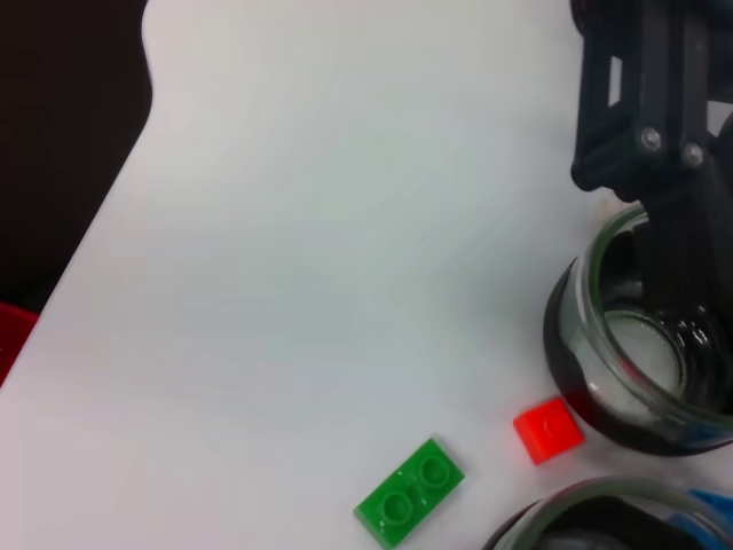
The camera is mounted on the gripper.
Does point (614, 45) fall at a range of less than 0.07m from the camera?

Nope.

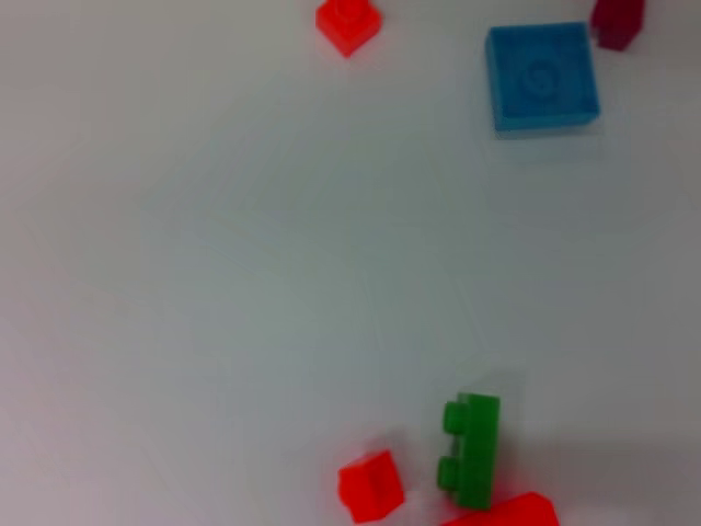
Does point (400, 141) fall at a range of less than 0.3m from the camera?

Yep.

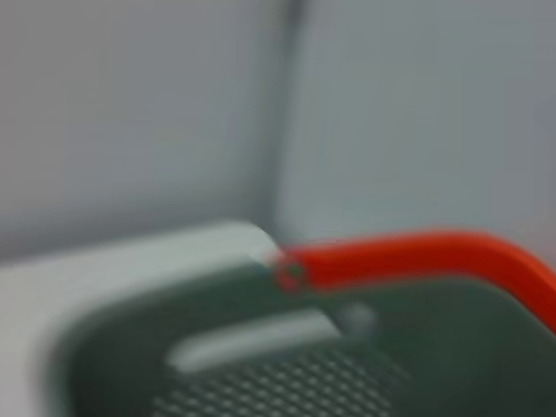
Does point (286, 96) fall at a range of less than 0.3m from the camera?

Nope.

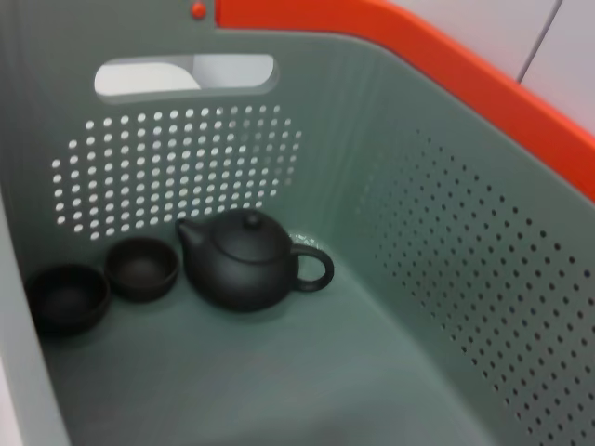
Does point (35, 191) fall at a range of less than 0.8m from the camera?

Yep.

